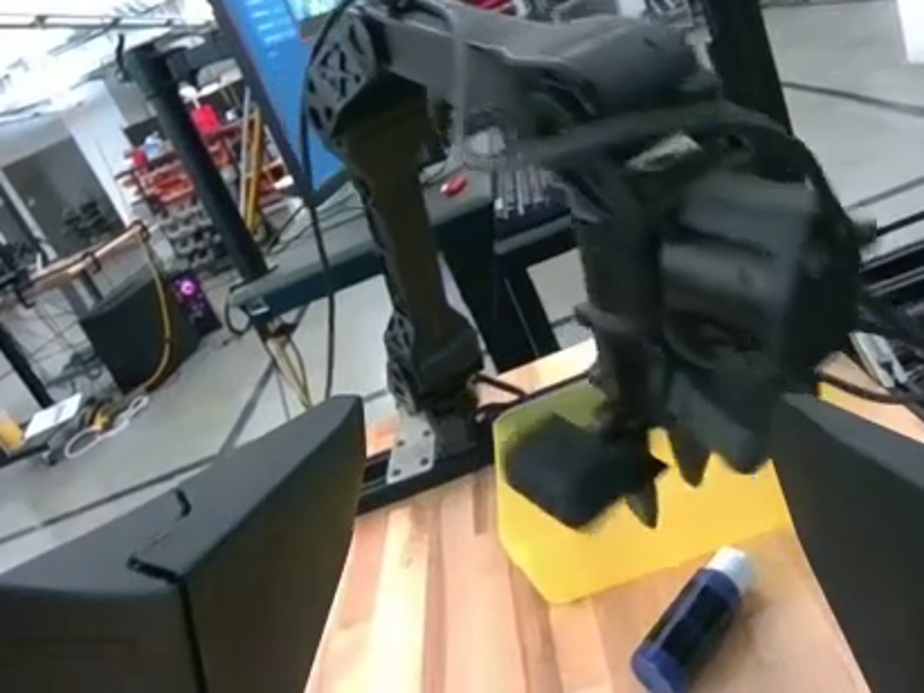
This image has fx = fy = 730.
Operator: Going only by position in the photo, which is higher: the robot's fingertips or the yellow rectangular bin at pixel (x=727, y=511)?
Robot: The robot's fingertips
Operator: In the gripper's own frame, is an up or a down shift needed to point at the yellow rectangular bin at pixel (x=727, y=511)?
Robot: Down
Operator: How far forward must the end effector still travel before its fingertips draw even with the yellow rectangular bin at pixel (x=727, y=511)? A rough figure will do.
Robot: Roughly 32 cm
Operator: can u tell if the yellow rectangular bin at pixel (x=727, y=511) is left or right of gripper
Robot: Right
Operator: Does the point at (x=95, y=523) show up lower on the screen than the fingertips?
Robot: Yes
